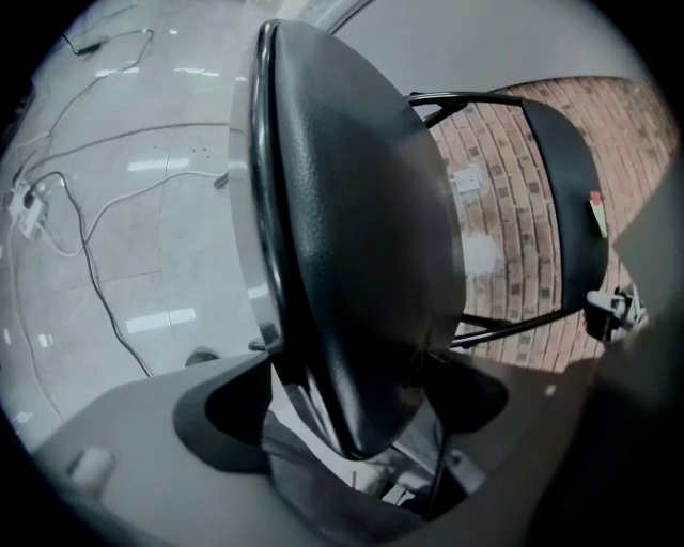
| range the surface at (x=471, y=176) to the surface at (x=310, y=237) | 714 mm |
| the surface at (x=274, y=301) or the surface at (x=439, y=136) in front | The surface at (x=274, y=301) |
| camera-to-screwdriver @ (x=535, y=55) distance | No screwdriver in this image |
